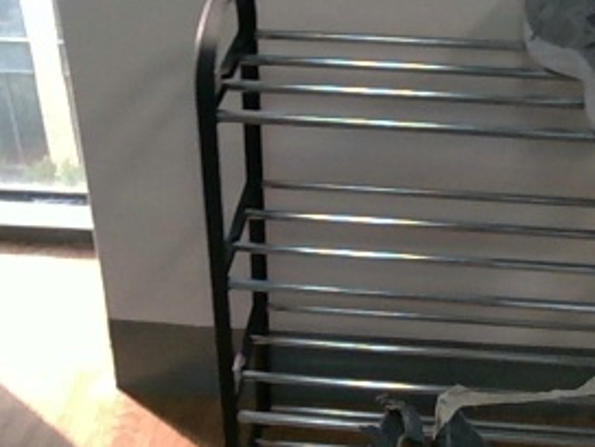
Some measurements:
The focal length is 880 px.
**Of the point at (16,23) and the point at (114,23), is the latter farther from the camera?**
nope

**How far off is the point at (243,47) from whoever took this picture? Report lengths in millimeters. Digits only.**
747

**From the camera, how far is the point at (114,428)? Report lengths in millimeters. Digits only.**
1073

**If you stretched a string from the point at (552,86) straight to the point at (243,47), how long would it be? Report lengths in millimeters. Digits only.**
280

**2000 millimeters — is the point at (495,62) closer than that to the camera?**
yep

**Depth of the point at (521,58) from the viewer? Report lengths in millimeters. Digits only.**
780

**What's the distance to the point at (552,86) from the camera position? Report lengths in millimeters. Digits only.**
785

